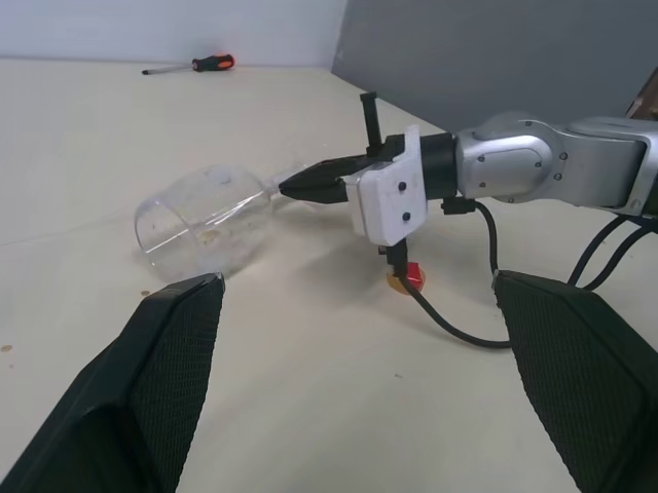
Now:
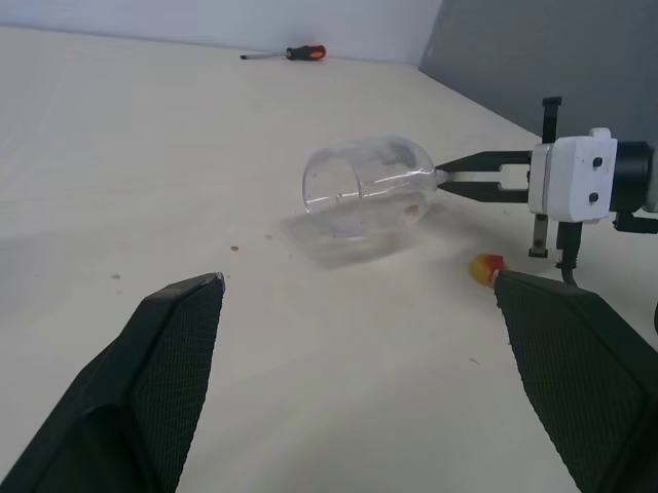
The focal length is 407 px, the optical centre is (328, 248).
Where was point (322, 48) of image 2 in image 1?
[230, 58]
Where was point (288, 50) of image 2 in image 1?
[194, 62]
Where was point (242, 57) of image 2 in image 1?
[144, 72]
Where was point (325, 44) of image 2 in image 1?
[232, 53]
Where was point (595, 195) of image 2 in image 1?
moved
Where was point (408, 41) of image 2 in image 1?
[317, 45]
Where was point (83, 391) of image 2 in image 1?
on the gripper
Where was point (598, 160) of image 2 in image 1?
moved
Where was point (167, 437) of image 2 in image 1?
on the gripper
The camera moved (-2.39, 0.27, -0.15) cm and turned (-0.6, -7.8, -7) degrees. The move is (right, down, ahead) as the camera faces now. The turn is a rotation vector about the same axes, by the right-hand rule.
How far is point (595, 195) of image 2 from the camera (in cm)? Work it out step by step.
Same point in image 1: it moved, so can't triangulate
Depth by eye ≈ 25.8 cm
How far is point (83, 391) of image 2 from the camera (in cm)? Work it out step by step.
Same point in image 1: it moves with the camera, so can't triangulate
Depth by eye ≈ 5.9 cm
